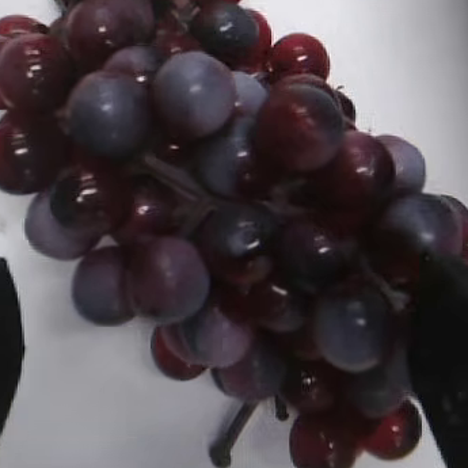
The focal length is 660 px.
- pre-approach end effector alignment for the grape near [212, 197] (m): left by 0.001, then up by 0.007
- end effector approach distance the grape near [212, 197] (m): 0.032
